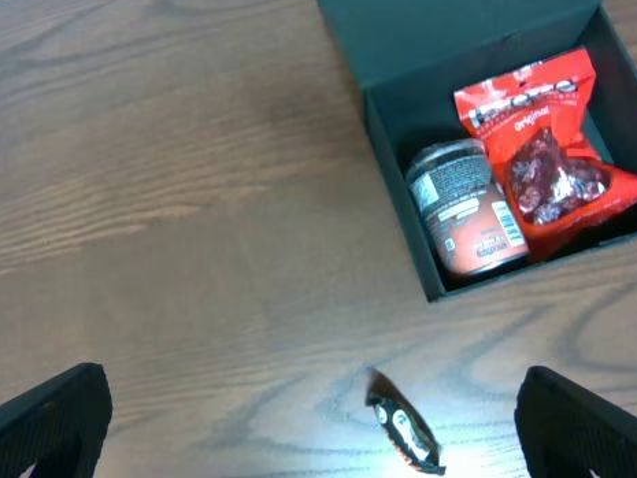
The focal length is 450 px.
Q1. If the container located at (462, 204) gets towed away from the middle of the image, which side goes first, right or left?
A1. right

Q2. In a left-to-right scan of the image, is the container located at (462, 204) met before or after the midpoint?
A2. after

